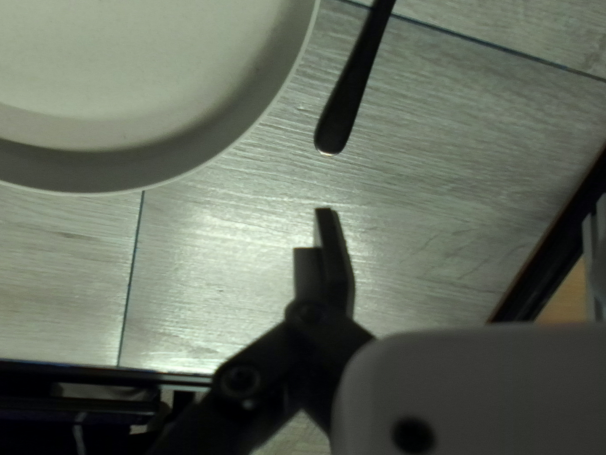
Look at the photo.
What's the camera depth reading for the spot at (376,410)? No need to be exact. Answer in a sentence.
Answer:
In this image, the depth of the spot at (376,410) is roughly 3 inches.
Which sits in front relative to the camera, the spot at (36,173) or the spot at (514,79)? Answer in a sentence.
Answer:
Out of the spot at (36,173) and the spot at (514,79), closest to the camera is the spot at (36,173).
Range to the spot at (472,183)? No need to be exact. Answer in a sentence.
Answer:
The distance from the camera to the spot at (472,183) is 13 inches.
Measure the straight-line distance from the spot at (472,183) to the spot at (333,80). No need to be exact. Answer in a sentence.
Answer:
Measured in 3D, the distance from the spot at (472,183) to the spot at (333,80) is 5 inches.
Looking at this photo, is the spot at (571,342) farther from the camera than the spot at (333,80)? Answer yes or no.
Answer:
No
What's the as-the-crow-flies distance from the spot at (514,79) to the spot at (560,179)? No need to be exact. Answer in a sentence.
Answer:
The Euclidean distance from the spot at (514,79) to the spot at (560,179) measures 4 inches.
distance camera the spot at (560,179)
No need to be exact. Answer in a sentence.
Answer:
The photo places the spot at (560,179) at a depth of 14 inches.
